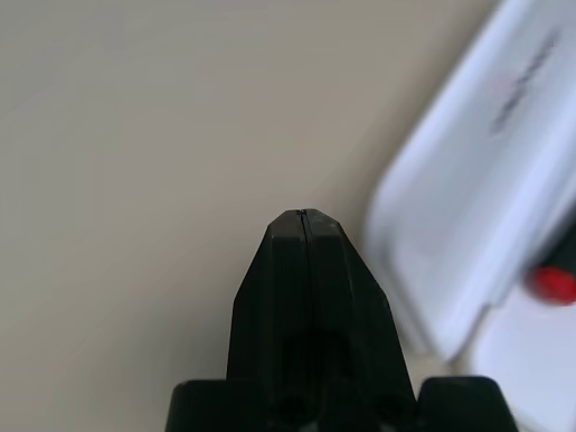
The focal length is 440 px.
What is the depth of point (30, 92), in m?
0.24
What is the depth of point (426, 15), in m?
0.24
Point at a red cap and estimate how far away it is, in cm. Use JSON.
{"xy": [554, 283], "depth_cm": 15.7}
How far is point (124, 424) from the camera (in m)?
0.16
